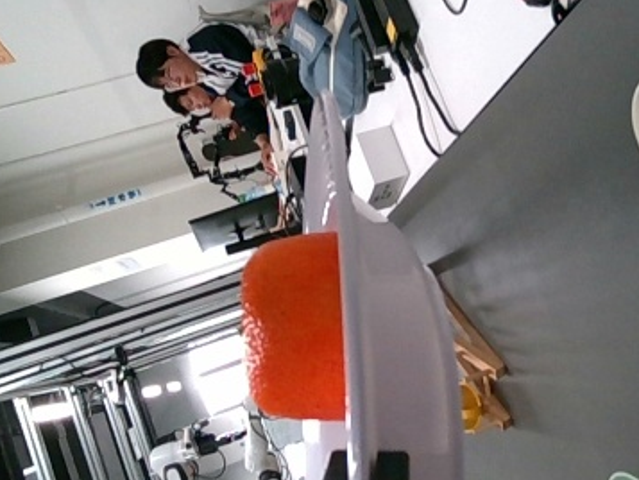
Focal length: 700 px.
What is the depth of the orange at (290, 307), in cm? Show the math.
True span ≈ 5.1 cm
Edge pixels: (287, 239), (297, 417)
Apparent span = √((297 − 287)² + (417 − 239)²) = 178 px
Depth = focal length × true span ÷ apparent span = 700 × 5.1 ÷ 178 = 20.1 cm
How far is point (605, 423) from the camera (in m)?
0.710
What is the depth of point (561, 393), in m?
0.799
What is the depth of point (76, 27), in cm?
343.0
